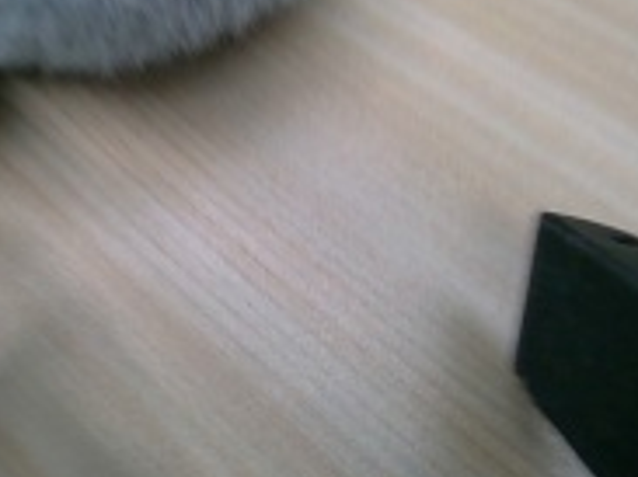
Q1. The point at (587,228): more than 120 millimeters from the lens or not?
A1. no

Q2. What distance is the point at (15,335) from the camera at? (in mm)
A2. 106 millimeters

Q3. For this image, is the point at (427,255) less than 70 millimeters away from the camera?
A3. no

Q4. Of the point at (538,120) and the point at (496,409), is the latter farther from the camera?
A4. no

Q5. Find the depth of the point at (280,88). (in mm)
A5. 130 millimeters

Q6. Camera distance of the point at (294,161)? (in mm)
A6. 125 millimeters

